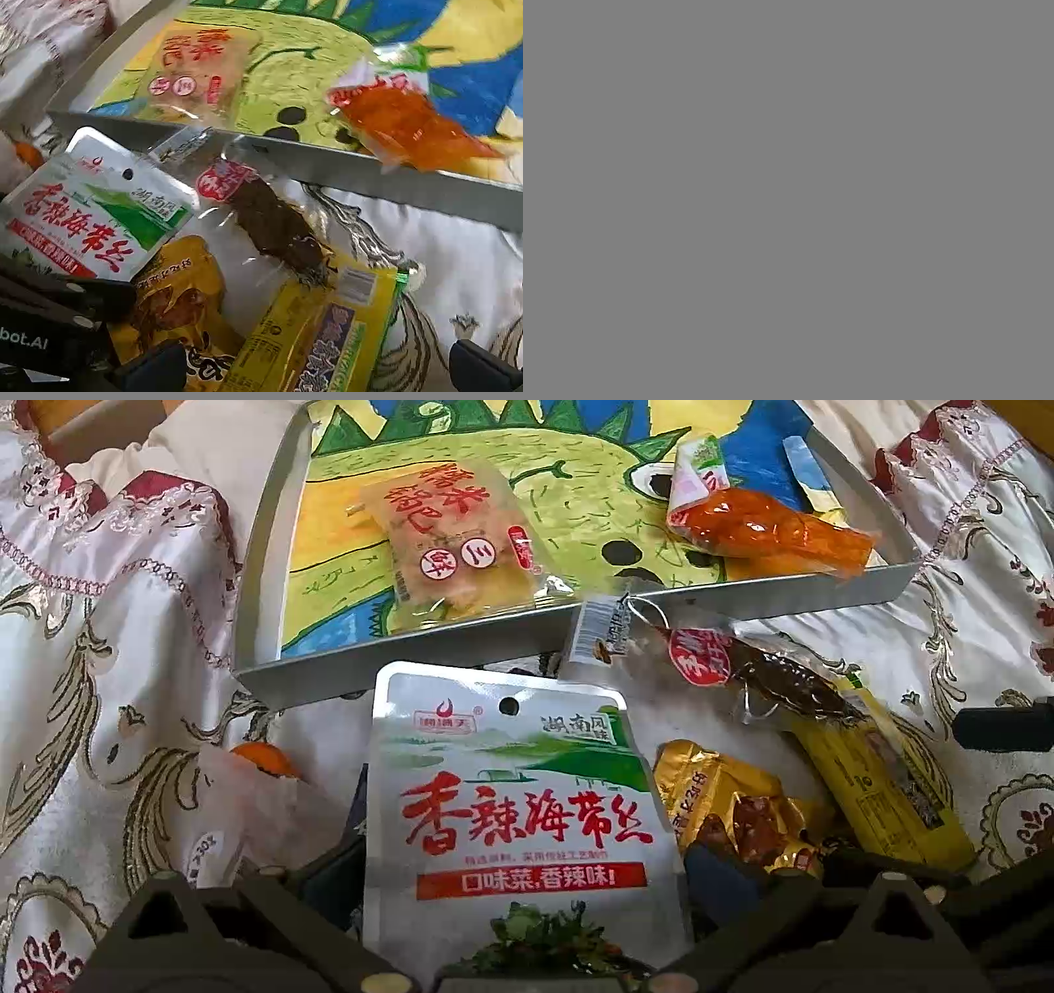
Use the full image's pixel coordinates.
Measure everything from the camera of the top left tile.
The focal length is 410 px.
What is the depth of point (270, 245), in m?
0.173
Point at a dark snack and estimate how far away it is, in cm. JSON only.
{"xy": [279, 224], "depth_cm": 18.1}
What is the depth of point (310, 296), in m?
0.169
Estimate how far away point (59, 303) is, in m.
0.118
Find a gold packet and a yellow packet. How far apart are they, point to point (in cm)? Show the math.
Gold packet: at (176, 300), depth ≈ 17.7 cm
Yellow packet: at (307, 355), depth ≈ 15.0 cm
Gap in the image plane ≈ 6.2 cm
Depth gap = 17.7 - 15.0 = 2.7 cm
Total distance = √(gap in the image plane² + depth gap²) = √(6.2² + 2.7²) = 6.8 cm
